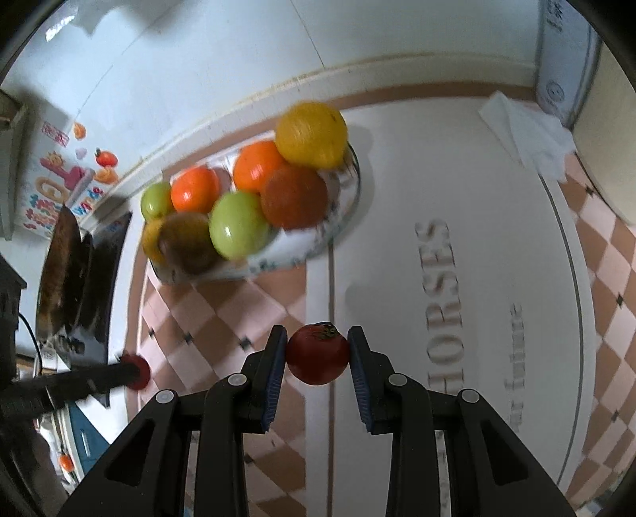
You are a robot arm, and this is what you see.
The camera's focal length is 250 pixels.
1. Should a planner that only sees the left half of the picture be able to grasp the orange at (x=195, y=191)?
yes
2. If a plate must go to the left of both the orange at (x=195, y=191) and the dull brown-orange fruit at (x=294, y=200) in the image, which one must it go beside, the dull brown-orange fruit at (x=294, y=200) or the orange at (x=195, y=191)?
the orange
